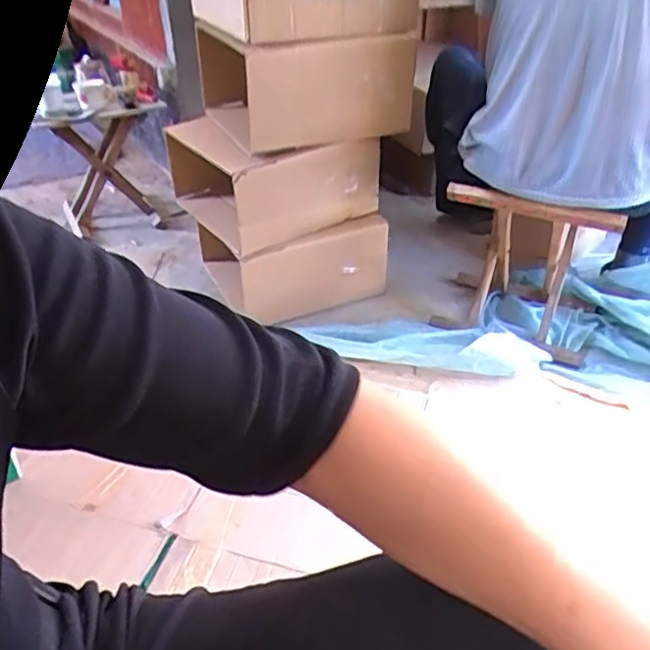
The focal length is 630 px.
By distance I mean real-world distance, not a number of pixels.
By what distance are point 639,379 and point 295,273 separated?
0.75 metres

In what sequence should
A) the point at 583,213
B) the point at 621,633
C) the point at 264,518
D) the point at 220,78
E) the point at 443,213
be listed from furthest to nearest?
the point at 443,213 → the point at 220,78 → the point at 583,213 → the point at 264,518 → the point at 621,633

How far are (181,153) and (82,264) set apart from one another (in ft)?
4.17

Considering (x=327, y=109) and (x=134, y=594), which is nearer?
(x=134, y=594)

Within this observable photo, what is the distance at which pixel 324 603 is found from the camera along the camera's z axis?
389mm

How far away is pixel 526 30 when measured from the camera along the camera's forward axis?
1007 mm

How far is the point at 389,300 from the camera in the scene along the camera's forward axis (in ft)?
5.11

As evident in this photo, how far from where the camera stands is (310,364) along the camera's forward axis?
32.4 centimetres

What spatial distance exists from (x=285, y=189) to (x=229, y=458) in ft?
3.41

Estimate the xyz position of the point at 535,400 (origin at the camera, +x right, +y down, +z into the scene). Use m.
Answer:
(0.410, 0.146, 1.224)

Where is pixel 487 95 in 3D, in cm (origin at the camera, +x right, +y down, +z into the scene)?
(35.4, -49.9, 136.8)

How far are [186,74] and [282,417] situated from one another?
5.775ft

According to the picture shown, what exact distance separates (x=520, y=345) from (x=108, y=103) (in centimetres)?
127.3

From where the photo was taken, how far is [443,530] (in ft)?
0.96

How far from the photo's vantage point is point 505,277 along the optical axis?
145.9 centimetres

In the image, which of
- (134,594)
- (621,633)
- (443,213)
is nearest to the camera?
(621,633)

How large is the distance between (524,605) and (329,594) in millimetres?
149

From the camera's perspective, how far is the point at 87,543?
94.3 cm

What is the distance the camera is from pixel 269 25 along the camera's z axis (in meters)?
1.13

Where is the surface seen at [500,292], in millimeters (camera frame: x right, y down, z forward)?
(427, -80, 1533)

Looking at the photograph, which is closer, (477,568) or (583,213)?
(477,568)

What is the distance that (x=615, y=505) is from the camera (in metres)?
1.27

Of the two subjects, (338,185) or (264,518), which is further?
(338,185)
